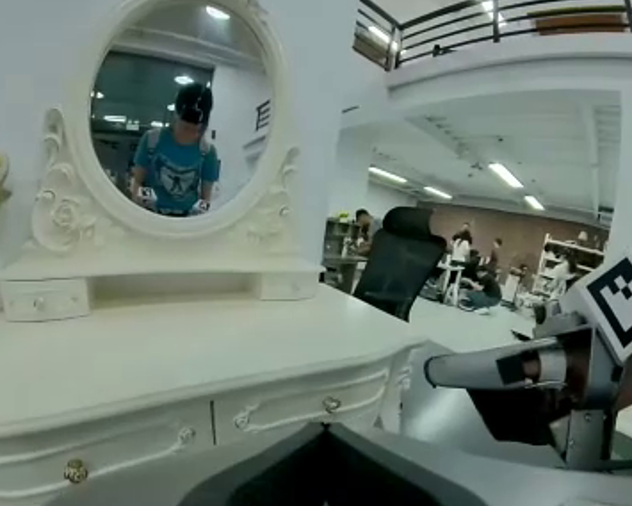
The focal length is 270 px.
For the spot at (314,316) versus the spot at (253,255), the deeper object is the spot at (253,255).
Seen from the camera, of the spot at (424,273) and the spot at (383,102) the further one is the spot at (383,102).
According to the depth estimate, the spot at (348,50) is 0.803 m from the camera.
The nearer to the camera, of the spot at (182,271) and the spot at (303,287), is the spot at (182,271).
